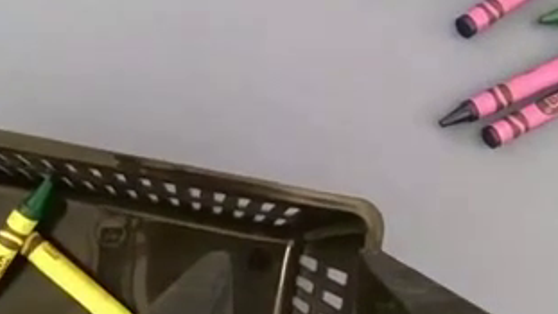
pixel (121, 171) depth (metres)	0.152
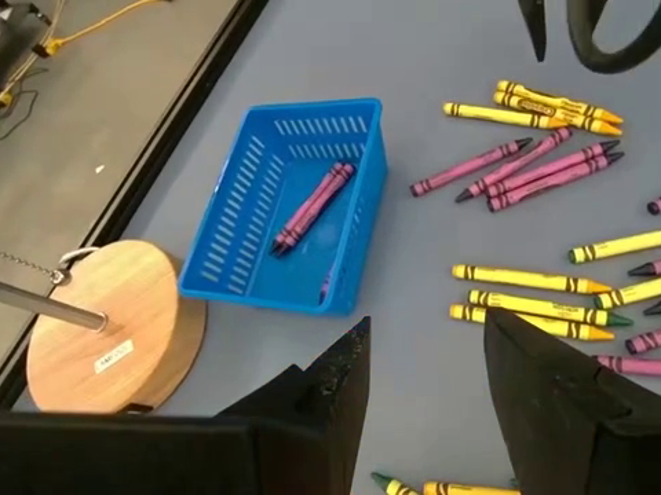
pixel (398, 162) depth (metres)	0.341
